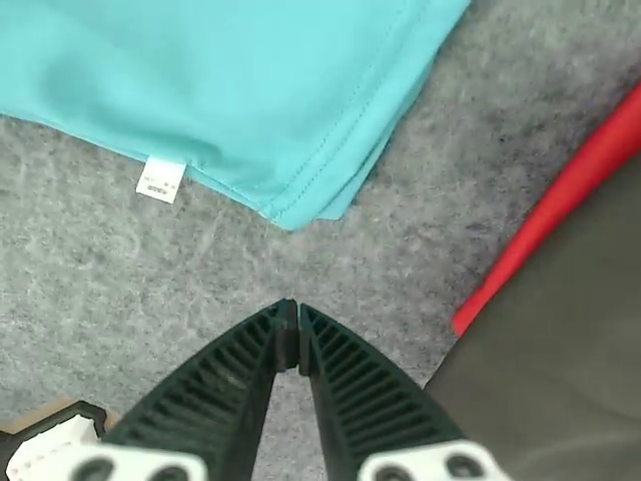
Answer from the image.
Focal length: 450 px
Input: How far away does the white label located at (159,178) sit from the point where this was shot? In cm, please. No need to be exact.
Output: Roughly 19 cm
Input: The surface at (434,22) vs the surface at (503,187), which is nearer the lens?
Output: The surface at (434,22)
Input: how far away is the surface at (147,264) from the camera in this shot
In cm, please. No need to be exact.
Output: Roughly 21 cm
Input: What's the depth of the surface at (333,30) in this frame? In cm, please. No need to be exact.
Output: Roughly 17 cm
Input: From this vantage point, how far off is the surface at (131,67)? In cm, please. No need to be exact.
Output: Roughly 17 cm
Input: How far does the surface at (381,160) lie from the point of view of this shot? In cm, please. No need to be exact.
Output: Roughly 19 cm
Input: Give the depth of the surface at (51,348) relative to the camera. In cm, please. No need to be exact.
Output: Roughly 24 cm
